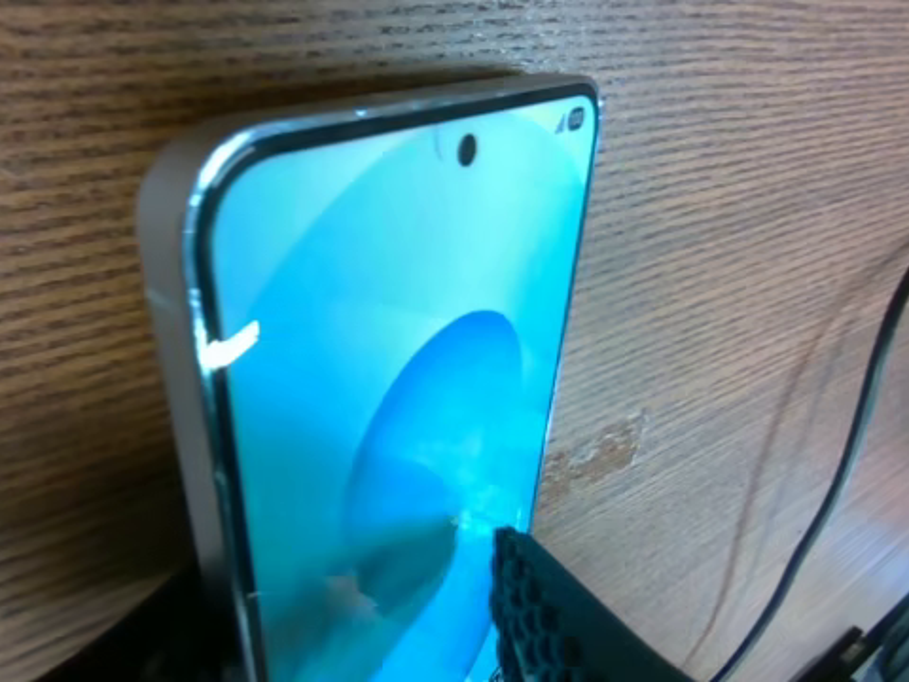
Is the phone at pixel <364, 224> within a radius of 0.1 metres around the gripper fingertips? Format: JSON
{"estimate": true}
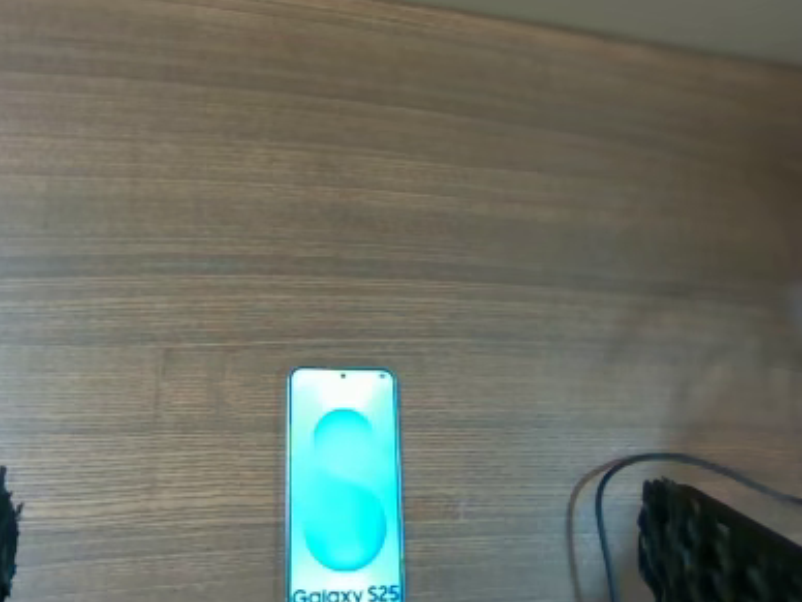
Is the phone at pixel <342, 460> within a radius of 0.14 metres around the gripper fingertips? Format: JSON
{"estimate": false}
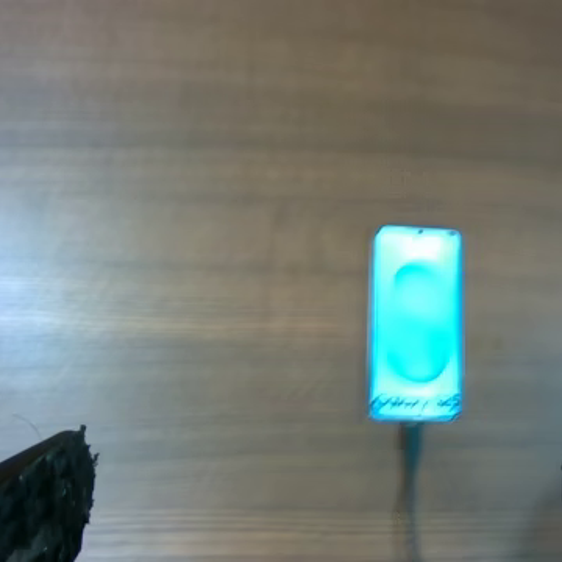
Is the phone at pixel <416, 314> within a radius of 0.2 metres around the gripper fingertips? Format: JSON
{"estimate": false}
